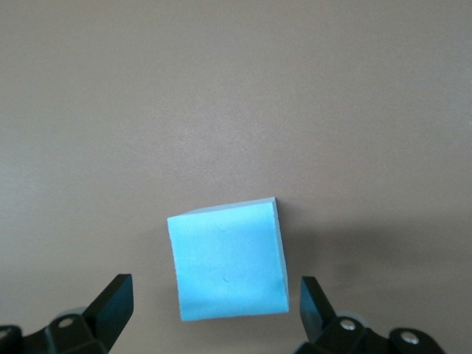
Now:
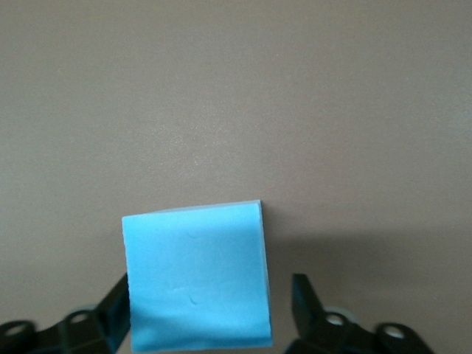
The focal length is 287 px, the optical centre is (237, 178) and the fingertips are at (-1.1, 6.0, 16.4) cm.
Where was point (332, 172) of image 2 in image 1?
[336, 170]
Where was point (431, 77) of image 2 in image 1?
[419, 82]
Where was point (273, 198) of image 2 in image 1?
[286, 194]
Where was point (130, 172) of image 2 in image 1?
[165, 179]
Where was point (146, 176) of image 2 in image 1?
[178, 182]
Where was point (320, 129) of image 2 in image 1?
[323, 134]
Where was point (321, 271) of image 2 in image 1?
[331, 257]
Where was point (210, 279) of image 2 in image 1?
[238, 262]
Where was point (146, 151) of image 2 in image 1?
[177, 161]
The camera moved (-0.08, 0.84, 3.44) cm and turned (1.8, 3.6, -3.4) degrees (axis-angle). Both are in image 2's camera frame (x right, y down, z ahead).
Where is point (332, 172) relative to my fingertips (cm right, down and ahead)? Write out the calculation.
Same point in image 1: (336, 170)
Lens distortion: small
With the camera's turn undone = (336, 170) rotated by (-1.8, -3.6, 3.4) degrees = (316, 184)
Shift in x = 316 - 332 = -16 px
Pixels from centre = 316 - 237 = 79 px
Depth = (focal length * move right - pixels from centre * move ahead) / shift = (287 * (-0.08) - 79 * 3.44) / (-16) = (-22.96 - 271.76) / (-16) = -294.72 / (-16) = 18.4 cm
Right of the camera = (x - centre x) * depth / focal length = (332 - 237) * 18.4 / 287 = 6.1 cm
Down from the camera = (y - centre y) * depth / focal length = (172 - 178) * 18.4 / 287 = -0.4 cm
From the fingertips = (right, down, depth) - fingertips = (6.1, -0.4, 18.4) - (-1.1, 6.0, 16.4) = (7.2, -6.4, 2.0) cm
Is that point where the fingertips would close? no
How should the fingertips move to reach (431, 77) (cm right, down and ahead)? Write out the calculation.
Same point in image 1: (419, 82)
Lens distortion: small
With the camera's turn undone = (419, 82) rotated by (-1.8, -3.6, 3.4) degrees = (398, 105)
Shift in x = 398 - 431 = -33 px
Pixels from centre = 398 - 237 = 161 px
Depth = (focal length * move right - pixels from centre * move ahead) / shift = (287 * (-0.08) - 161 * 3.44) / (-33) = (-22.96 - 553.84) / (-33) = -576.8 / (-33) = 17.5 cm
Right of the camera ≈ 12.0 cm
Down from the camera ≈ -6.2 cm
From the fingertips = (right, down, depth) - fingertips = (12.0, -6.2, 17.5) - (-1.1, 6.0, 16.4) = (13.1, -12.2, 1.1) cm
Is that point where the fingertips would close? no
